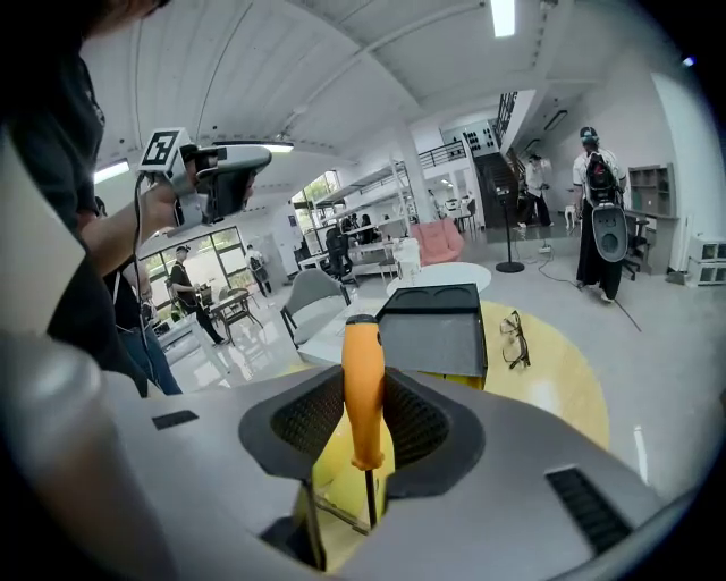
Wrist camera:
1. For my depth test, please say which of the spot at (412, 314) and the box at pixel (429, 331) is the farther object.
The spot at (412, 314).
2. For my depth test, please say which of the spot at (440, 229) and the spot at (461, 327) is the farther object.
The spot at (440, 229).
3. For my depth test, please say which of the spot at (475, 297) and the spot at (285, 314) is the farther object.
The spot at (285, 314).
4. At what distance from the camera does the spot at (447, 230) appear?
2230mm.
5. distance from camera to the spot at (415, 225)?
2453mm.
